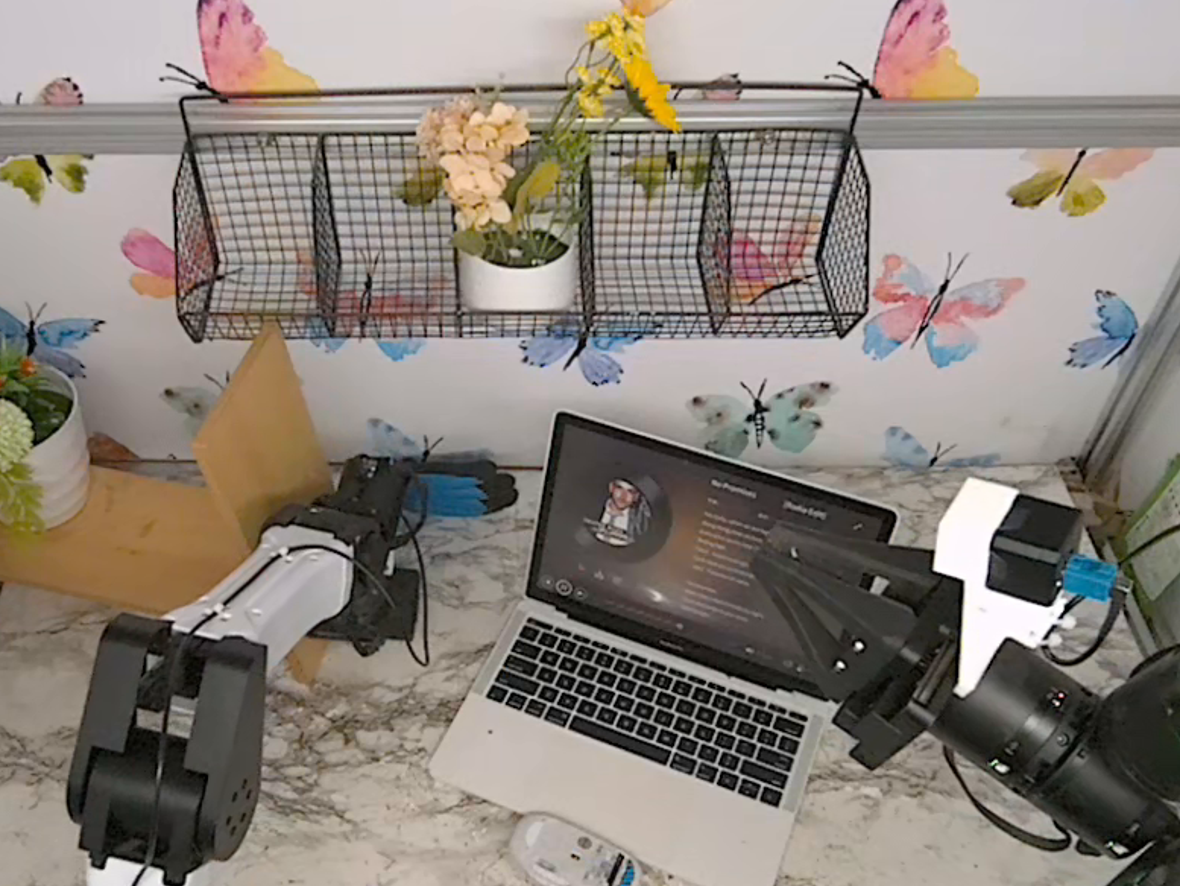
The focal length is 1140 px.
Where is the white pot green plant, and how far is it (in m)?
(22, 439), 0.956 m
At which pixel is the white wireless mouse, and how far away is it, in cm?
(558, 851), 92.2 cm
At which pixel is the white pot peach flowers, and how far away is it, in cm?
(518, 198), 87.9 cm
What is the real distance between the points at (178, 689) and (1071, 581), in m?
0.471
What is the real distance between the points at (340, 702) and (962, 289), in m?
0.707
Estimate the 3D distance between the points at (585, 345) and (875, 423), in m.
0.322
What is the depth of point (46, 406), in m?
1.051
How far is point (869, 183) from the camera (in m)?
0.900
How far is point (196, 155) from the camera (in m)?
0.952
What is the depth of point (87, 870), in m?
0.643
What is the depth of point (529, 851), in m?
0.919
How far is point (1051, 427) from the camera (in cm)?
122.3
